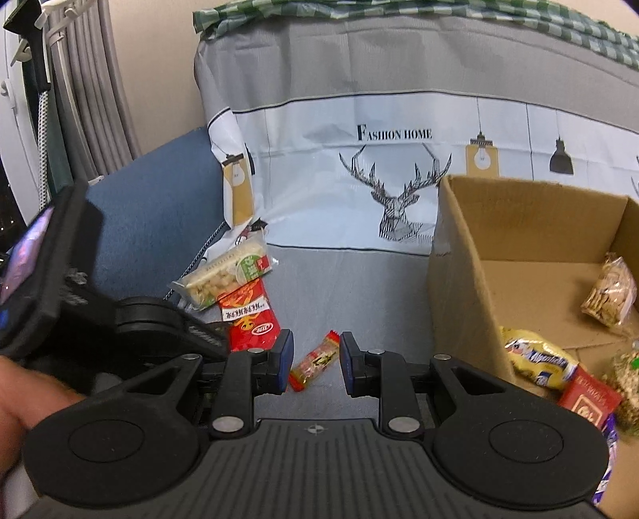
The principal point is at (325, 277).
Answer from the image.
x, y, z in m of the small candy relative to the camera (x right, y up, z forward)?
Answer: -0.001, -0.083, 0.263
